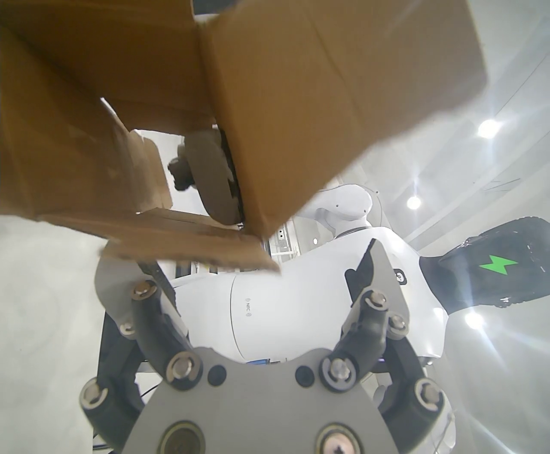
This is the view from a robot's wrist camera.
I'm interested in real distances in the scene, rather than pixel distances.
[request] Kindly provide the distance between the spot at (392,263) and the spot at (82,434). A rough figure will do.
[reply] roughly 22 inches
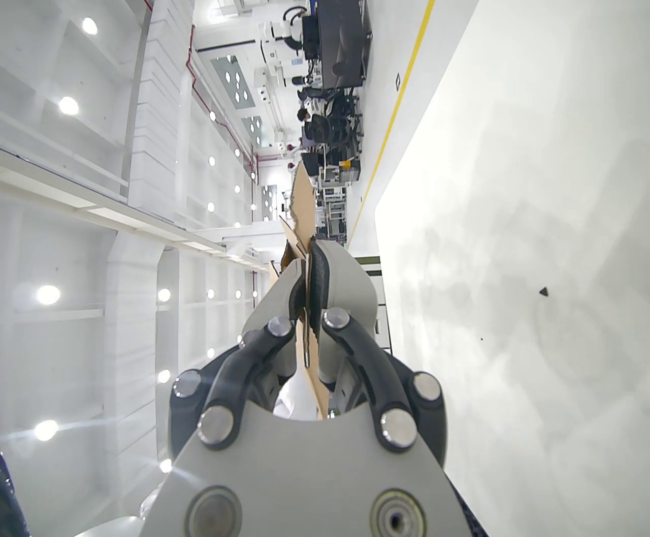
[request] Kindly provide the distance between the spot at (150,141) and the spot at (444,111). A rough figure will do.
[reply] roughly 222 inches
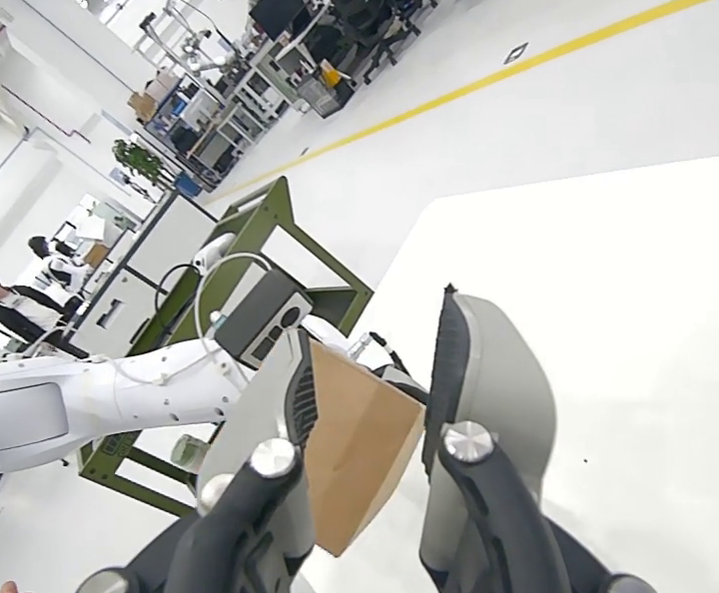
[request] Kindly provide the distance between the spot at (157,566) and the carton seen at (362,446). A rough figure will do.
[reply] roughly 6 inches
